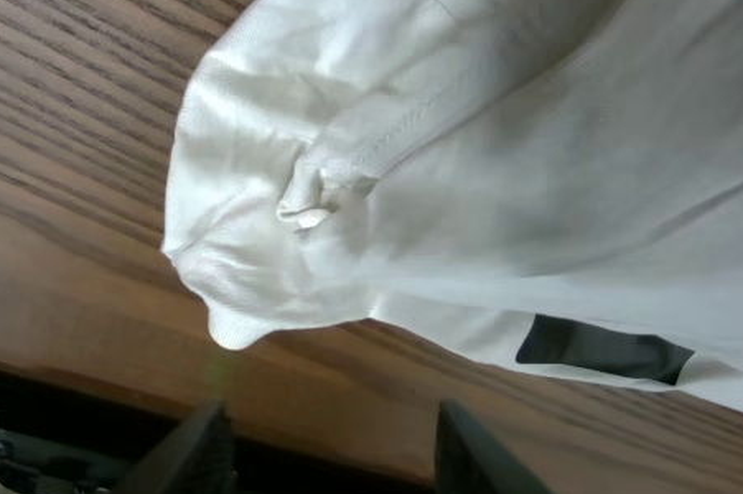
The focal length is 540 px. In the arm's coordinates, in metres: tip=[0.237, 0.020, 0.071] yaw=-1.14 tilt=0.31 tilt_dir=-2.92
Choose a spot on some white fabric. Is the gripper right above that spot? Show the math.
White fabric: pixel (498, 135)
Where the gripper would land: (351, 190)
Error right in the picture ~ 0.036 m
Error up in the picture ~ 0.016 m
Picture right, in the arm's axes = (cos(yaw), sin(yaw)) = (cos(-1.14), sin(-1.14)) = (0.418, -0.909)
Picture up, in the arm's axes = (-sin(yaw), cos(yaw)) = (0.909, 0.418)
Move = error right * picture right + error up * picture up = 0.036 * (0.418, -0.909) + 0.016 * (0.909, 0.418) = (0.030, -0.026) m
Target = tip + move = (0.237, 0.020) + (0.030, -0.026) = (0.267, -0.006) m
Length of the move = sqrt(0.030**2 + (-0.026)**2) = 0.040 m
Lined up (within 0.02 m)? 0.040 >= 0.02, so no
